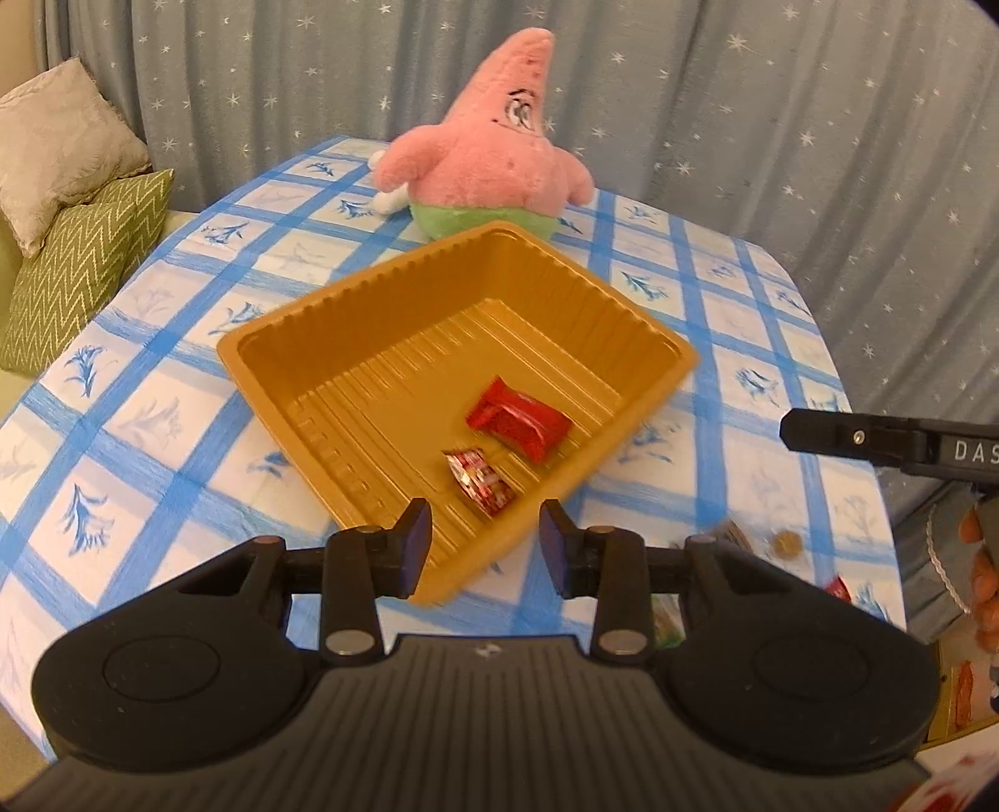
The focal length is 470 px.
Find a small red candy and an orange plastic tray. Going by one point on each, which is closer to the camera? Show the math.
Small red candy: pixel (511, 415), depth ≈ 30.2 cm
Orange plastic tray: pixel (366, 376), depth ≈ 34.4 cm
Compare the depths: 30.2 < 34.4
Closer to the camera: small red candy
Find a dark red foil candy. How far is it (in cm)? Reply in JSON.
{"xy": [476, 478], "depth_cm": 28.3}
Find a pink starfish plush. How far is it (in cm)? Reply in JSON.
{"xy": [491, 159], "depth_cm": 38.5}
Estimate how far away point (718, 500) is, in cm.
31.8
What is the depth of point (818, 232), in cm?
64.4
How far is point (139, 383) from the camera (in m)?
0.300
